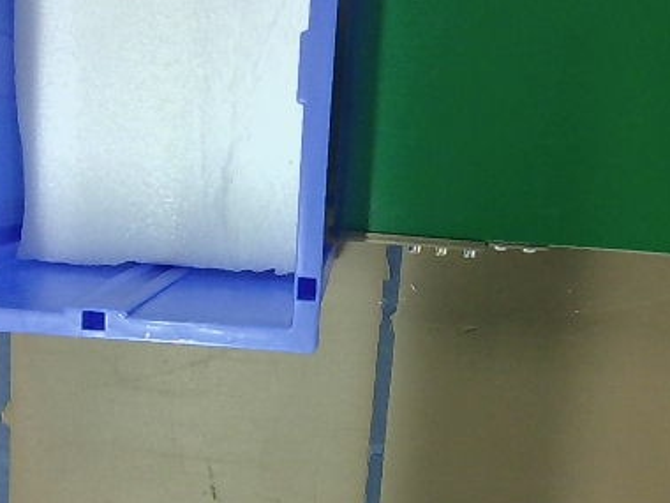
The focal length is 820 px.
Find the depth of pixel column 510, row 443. 20.1 in
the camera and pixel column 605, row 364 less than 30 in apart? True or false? true
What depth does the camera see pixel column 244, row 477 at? 20.5 in
